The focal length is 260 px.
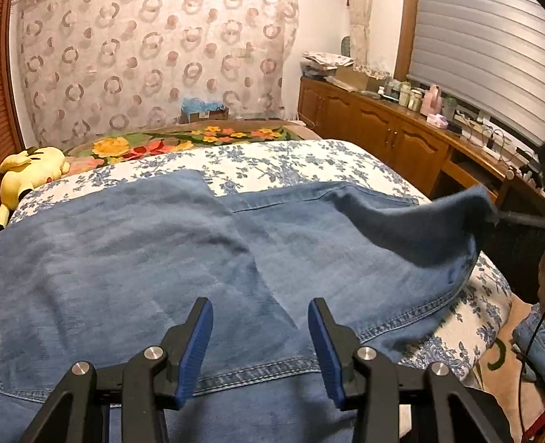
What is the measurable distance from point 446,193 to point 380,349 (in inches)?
53.09

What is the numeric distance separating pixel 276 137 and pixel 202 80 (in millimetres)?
1005

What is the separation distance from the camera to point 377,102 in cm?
141.1

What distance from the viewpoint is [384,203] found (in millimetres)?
322

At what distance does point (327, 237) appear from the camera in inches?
10.43

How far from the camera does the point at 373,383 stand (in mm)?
58

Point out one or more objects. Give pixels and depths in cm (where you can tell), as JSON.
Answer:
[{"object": "yellow plush toy", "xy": [33, 172]}, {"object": "blue denim pants", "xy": [133, 263], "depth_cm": 18.7}]

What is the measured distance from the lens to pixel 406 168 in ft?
4.304

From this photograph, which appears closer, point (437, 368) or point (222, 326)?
point (437, 368)

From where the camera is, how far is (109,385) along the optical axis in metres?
0.056

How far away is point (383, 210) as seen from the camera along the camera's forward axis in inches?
11.01

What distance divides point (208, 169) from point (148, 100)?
1750 millimetres

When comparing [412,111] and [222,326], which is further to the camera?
[412,111]

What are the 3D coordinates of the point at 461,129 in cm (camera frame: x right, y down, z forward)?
(113.6, -57.8, 116.6)

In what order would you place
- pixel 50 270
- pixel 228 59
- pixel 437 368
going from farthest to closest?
pixel 228 59 → pixel 50 270 → pixel 437 368

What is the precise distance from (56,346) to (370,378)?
0.192m

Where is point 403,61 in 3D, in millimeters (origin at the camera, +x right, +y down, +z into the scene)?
(991, -1215, 1466)

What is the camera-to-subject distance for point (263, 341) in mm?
158
